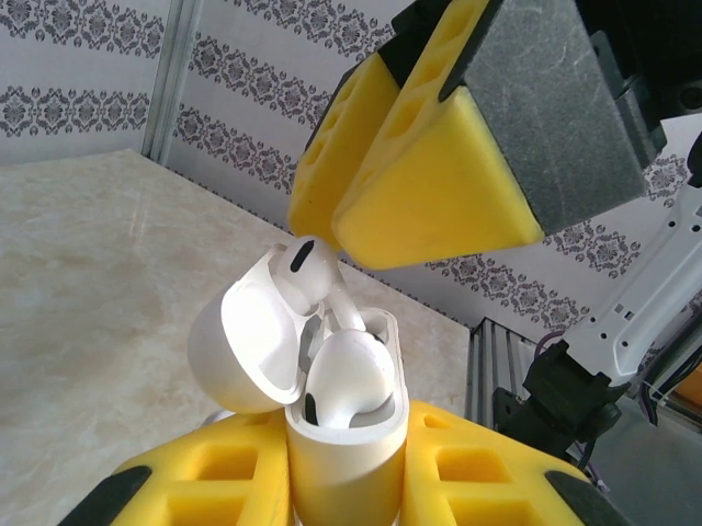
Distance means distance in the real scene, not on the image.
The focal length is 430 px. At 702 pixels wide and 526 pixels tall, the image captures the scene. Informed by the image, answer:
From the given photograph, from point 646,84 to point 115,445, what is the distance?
1.249 feet

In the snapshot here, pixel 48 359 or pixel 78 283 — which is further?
pixel 78 283

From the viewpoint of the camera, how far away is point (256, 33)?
75.0cm

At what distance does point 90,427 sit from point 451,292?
2.024 feet

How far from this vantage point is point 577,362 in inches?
16.89

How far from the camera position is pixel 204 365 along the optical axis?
69mm

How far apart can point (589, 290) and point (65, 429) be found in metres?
0.75

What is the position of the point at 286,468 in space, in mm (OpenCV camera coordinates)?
(-9, 32, 67)

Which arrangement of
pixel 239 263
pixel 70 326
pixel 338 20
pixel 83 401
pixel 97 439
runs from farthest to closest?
pixel 338 20 > pixel 239 263 > pixel 70 326 > pixel 83 401 > pixel 97 439

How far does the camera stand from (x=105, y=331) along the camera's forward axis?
0.42 meters

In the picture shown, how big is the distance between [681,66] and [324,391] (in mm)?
111

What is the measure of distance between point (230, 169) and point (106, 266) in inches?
15.95

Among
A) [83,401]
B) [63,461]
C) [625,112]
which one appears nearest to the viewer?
[625,112]

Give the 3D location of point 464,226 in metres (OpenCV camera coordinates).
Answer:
(0.024, -0.008, 0.087)

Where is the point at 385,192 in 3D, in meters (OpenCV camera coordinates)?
(0.008, -0.015, 0.087)

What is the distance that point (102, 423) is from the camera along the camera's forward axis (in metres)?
0.34

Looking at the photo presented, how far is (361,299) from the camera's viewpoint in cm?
67.3

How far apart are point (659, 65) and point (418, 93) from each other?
2.45 inches

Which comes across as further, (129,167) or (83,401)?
(129,167)

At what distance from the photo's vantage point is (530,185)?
0.08 m

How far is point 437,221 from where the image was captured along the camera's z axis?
0.09 metres

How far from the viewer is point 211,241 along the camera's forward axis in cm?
64.4

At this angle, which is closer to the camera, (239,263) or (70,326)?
(70,326)
